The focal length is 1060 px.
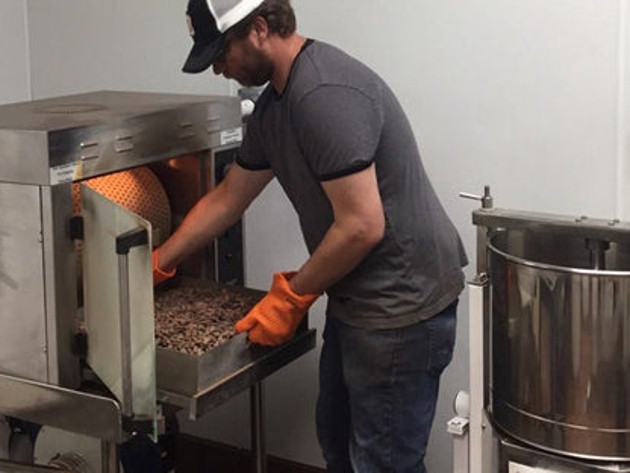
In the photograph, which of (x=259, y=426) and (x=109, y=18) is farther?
(x=109, y=18)

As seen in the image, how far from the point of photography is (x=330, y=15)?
267 centimetres

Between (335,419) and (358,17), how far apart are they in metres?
0.98

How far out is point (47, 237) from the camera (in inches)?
75.1

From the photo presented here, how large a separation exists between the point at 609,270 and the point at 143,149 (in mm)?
943

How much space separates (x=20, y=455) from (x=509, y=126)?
55.7 inches

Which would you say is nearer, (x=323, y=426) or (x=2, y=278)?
(x=2, y=278)

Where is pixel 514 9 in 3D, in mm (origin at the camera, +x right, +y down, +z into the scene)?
(454, -516, 2403)

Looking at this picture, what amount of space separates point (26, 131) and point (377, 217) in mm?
673

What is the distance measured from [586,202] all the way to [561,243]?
0.36 m

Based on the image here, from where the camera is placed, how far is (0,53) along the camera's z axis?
314 cm

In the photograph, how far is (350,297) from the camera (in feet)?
7.17

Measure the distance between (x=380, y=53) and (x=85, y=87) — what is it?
1.01 m

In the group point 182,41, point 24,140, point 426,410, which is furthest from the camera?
point 182,41

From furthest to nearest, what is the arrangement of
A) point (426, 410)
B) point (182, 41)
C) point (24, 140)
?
point (182, 41), point (426, 410), point (24, 140)

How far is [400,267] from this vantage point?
2.16 metres

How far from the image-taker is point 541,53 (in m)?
2.39

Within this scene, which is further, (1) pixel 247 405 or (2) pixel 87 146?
(1) pixel 247 405

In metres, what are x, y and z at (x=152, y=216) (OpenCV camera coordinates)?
(-0.36, -0.04, 2.33)

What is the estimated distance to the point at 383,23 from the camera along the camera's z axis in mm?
2587

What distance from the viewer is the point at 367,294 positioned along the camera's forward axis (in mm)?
2166

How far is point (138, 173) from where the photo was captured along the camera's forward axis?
2275 mm

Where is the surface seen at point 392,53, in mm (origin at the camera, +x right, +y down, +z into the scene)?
(191, -447, 2587)
